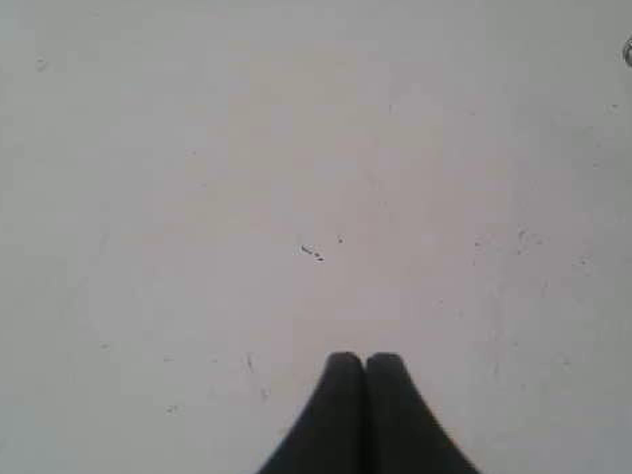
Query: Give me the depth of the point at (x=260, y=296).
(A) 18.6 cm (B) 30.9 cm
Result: (B) 30.9 cm
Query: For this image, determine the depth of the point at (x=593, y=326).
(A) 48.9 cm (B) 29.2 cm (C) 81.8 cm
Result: (B) 29.2 cm
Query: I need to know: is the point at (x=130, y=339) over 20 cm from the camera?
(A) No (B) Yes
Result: (B) Yes
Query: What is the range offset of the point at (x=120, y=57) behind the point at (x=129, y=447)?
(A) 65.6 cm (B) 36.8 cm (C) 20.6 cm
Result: (C) 20.6 cm
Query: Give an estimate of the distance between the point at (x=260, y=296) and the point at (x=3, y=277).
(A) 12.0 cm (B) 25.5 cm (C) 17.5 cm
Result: (A) 12.0 cm
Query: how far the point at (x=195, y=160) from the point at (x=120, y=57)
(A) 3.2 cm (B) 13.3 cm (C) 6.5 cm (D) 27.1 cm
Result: (B) 13.3 cm
